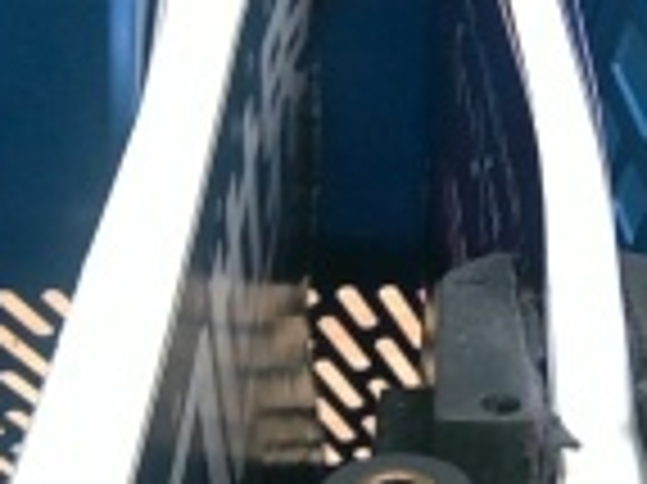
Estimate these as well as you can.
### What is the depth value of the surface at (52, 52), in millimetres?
approx. 197 mm

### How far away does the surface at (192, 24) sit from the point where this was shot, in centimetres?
approx. 9.9 cm

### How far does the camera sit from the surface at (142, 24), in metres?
approx. 0.096 m

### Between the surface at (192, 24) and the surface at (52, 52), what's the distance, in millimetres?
approx. 106 mm

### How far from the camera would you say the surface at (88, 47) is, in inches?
approx. 7.7 in

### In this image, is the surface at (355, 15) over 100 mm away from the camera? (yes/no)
yes

